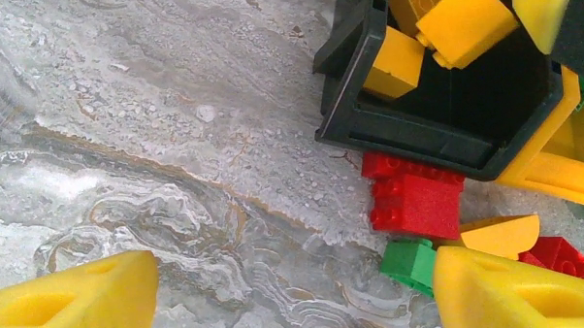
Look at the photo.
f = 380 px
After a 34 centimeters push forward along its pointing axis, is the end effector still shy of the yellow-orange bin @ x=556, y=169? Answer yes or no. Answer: no
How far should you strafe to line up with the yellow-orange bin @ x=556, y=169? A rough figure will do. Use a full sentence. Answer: Seen from the wrist camera, the yellow-orange bin @ x=556, y=169 is offset from the fingertips by 7 inches right.
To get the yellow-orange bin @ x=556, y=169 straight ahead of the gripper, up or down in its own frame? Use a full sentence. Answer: In the gripper's own frame, pointing straight at the yellow-orange bin @ x=556, y=169 requires the gripper to move down.
